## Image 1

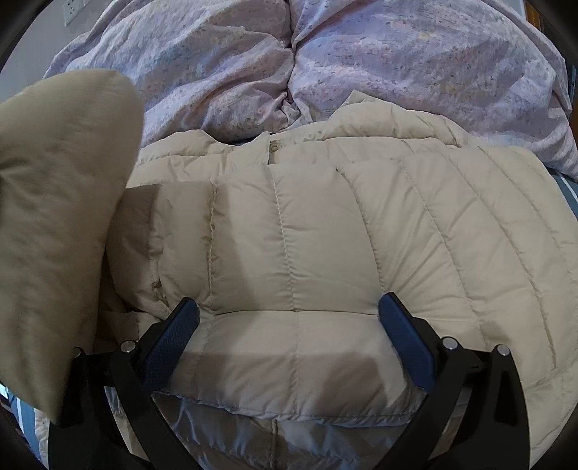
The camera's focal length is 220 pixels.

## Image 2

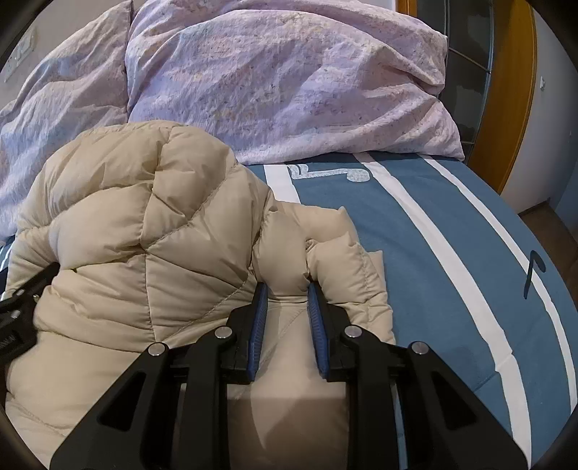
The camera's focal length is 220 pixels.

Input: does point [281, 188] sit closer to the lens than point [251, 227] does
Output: no
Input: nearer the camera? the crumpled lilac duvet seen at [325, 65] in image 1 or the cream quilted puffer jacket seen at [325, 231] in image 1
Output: the cream quilted puffer jacket
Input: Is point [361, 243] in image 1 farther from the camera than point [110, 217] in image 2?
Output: yes
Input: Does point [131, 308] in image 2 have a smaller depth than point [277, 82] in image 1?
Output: yes
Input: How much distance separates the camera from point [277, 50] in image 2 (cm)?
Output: 19.6 cm
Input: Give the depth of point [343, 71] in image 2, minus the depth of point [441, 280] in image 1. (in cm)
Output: 11.3 cm
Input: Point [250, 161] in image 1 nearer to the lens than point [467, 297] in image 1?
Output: no
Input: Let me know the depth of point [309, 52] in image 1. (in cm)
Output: 19.8 cm
